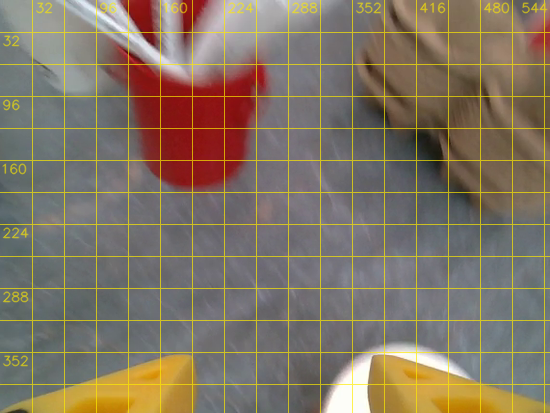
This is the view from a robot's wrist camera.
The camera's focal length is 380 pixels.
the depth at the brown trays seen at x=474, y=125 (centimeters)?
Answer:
Approximately 29 centimetres
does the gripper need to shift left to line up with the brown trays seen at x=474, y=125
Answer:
No
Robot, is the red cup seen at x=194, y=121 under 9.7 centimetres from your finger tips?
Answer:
No
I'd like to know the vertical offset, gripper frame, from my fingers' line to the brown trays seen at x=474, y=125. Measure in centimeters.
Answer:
Up: 2 centimetres
